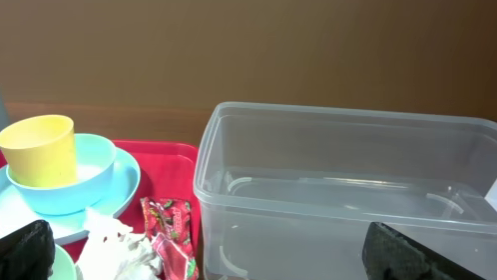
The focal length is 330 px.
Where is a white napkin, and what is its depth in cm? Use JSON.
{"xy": [119, 267], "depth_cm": 27.0}
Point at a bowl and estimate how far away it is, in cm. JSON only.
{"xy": [59, 200], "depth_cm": 32.8}
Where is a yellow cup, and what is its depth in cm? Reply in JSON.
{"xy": [35, 142], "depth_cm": 34.5}
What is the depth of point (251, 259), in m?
0.251
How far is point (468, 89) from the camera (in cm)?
56.7
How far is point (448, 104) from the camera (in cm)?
58.2
